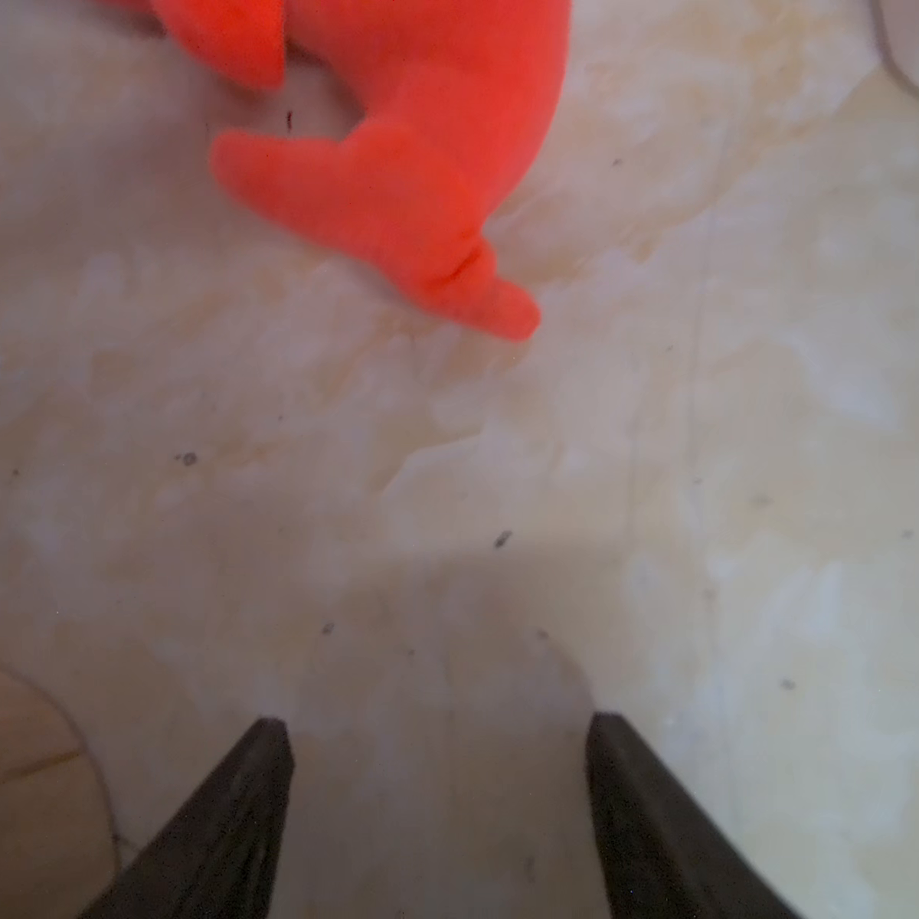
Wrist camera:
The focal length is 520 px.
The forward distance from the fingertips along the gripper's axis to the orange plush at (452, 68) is 5.7cm.
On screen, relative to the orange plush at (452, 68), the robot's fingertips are lower.
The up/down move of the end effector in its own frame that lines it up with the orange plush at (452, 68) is 10.5cm up.
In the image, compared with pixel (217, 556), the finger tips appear lower.
